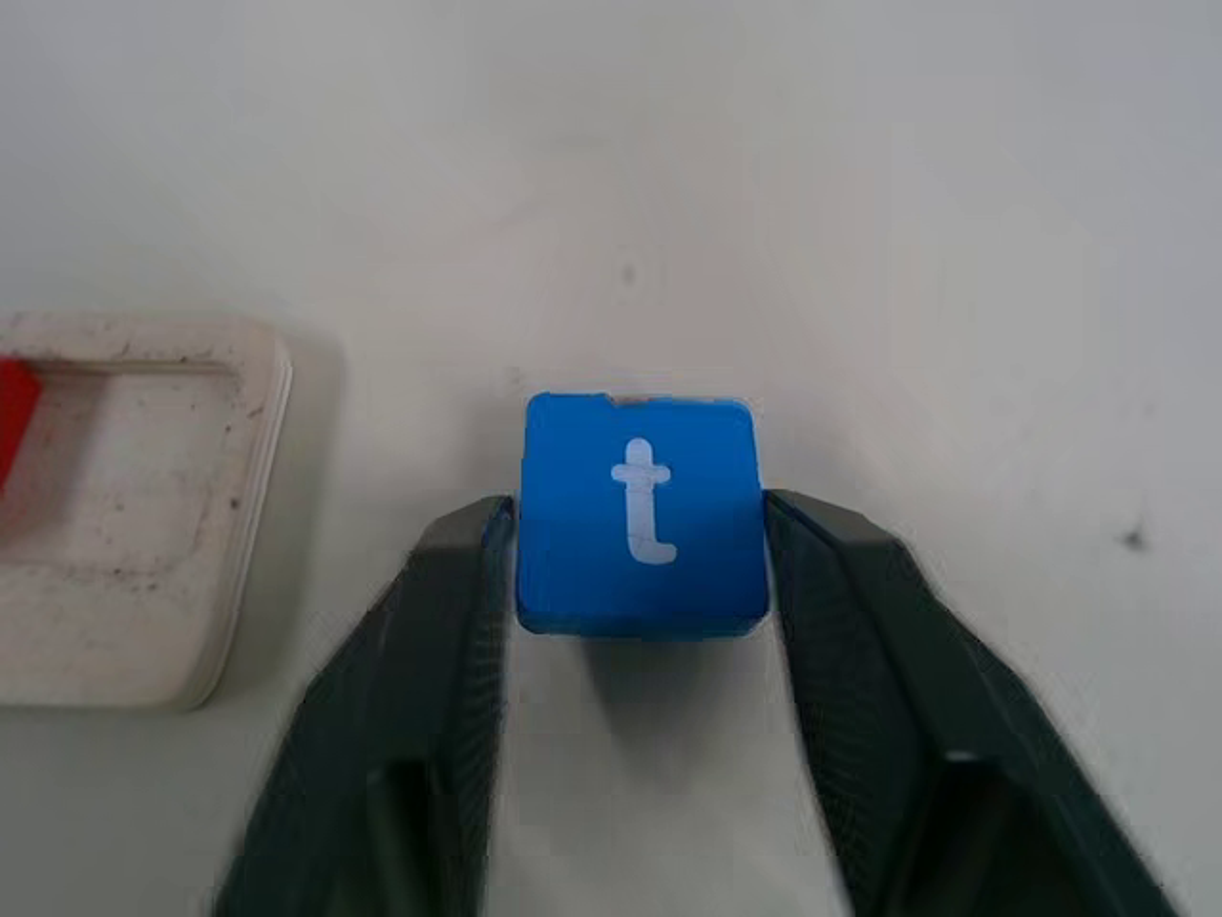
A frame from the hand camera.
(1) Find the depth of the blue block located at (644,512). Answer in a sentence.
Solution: The photo places the blue block located at (644,512) at a depth of 9.9 cm.
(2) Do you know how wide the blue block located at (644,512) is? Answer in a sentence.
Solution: The physical width of the blue block located at (644,512) comes out to 3.2 cm.
